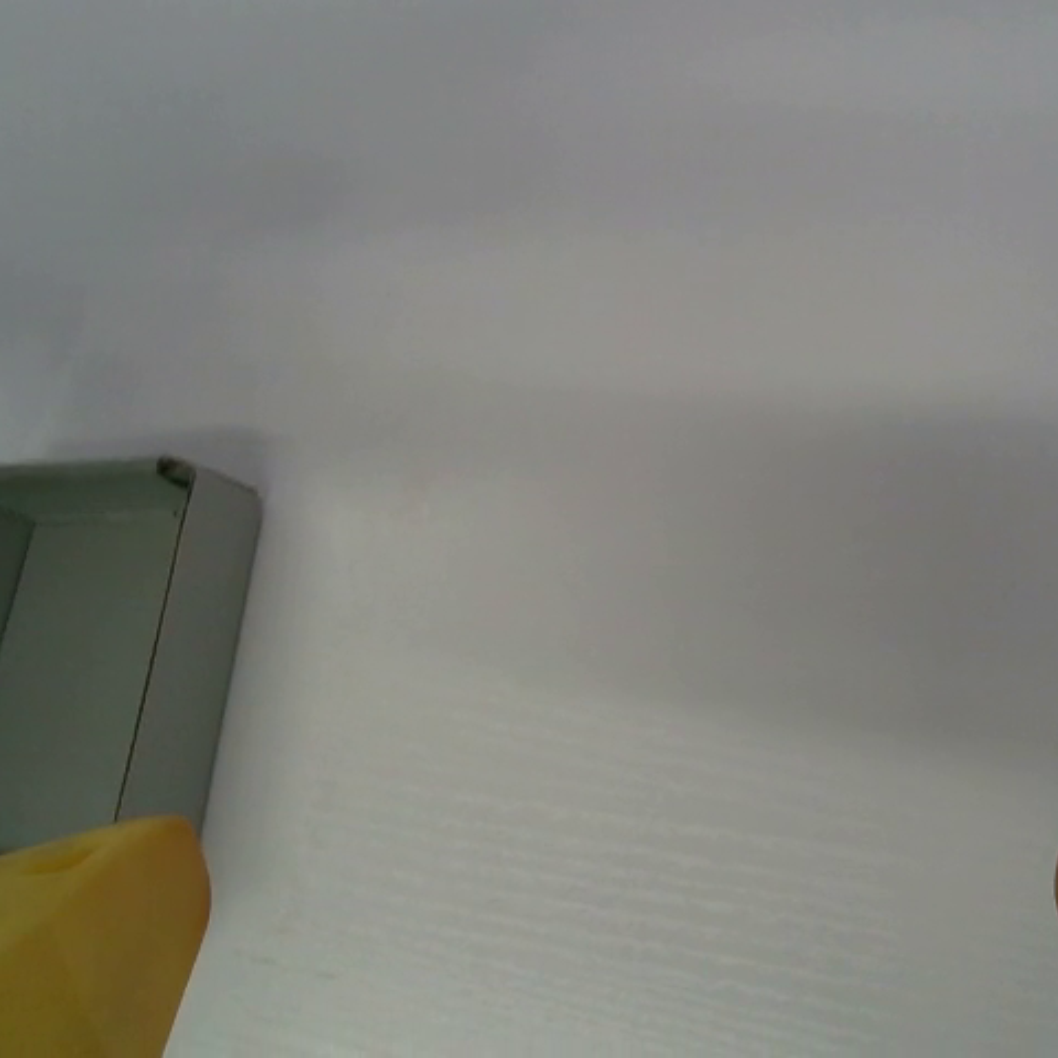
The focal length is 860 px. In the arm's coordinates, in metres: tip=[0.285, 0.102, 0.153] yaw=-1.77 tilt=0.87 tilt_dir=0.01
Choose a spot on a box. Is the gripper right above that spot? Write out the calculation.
Box: at (78, 596)
Spot straight below the gripper: (756, 867)
Gap right in the picture: about -0.230 m
Gap up in the picture: about 0.089 m
Picture right, in the arm's axes = (cos(yaw), sin(yaw)) = (cos(-1.77), sin(-1.77)) = (-0.198, -0.980)
Picture up, in the arm's axes = (-sin(yaw), cos(yaw)) = (0.980, -0.198)
Move = gap right * picture right + gap up * picture up = -0.230 * (-0.198, -0.980) + 0.089 * (0.980, -0.198) = (0.133, 0.208) m
New position = tip + move = (0.285, 0.102) + (0.133, 0.208) = (0.418, 0.310) m
Length of the move = sqrt(0.133^2 + 0.208^2) = 0.247 m
Lined up (within 0.02 m)? 0.247 >= 0.02, so no
